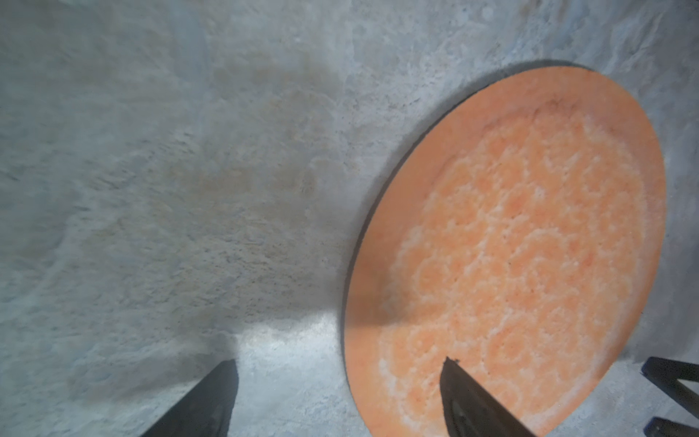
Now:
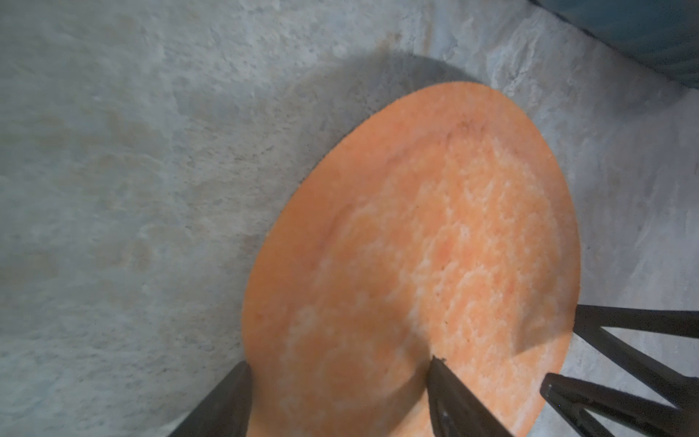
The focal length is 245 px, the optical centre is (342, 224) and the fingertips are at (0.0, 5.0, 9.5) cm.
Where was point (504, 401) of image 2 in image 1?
[563, 365]
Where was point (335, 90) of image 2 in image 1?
[477, 51]
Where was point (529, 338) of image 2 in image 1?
[600, 313]
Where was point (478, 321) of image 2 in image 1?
[546, 278]
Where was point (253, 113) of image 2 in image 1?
[409, 65]
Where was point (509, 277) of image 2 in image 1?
[588, 249]
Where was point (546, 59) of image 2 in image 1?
[667, 36]
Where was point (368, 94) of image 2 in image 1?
[504, 57]
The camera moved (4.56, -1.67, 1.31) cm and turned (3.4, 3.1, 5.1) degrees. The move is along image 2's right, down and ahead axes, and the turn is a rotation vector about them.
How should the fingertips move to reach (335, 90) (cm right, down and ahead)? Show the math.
In image 1: (477, 51)
Lens distortion: small
Corrected for the turn = (477, 51) rotated by (-3.4, -3.1, -5.1) degrees = (441, 66)
Disparity in x = 441 - 335 = 106 px
Pixels from centre = 441 - 342 = 99 px
Depth = (focal length * move right - pixels from centre * move ahead) / disparity = (245 * 4.56 - 99 * 1.31) / 106 = (1117.2 - 129.69) / 106 = 987.51 / 106 = 9.3 cm
Right of the camera ≈ -0.3 cm
Down from the camera ≈ -4.8 cm
Offset = (right, down, depth) - fingertips = (-0.3, -4.8, 9.3) - (0.0, 5.0, 9.5) = (-0.3, -9.8, -0.2) cm
Would closing now pinch that exact spot? no
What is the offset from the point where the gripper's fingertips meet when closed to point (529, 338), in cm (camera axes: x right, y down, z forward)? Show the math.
In image 1: (600, 313)
Lens distortion: small
Corrected for the turn = (600, 313) rotated by (-3.4, -3.1, -5.1) degrees = (585, 302)
Disparity in x = 585 - 529 = 56 px
Pixels from centre = 585 - 342 = 243 px
Depth = (focal length * move right - pixels from centre * move ahead) / disparity = (245 * 4.56 - 243 * 1.31) / 56 = (1117.2 - 318.33) / 56 = 798.87 / 56 = 14.3 cm
Right of the camera ≈ 11.0 cm
Down from the camera ≈ 6.2 cm
Offset = (right, down, depth) - fingertips = (11.0, 6.2, 14.3) - (0.0, 5.0, 9.5) = (11.0, 1.2, 4.8) cm
Would closing now pinch that exact spot? no
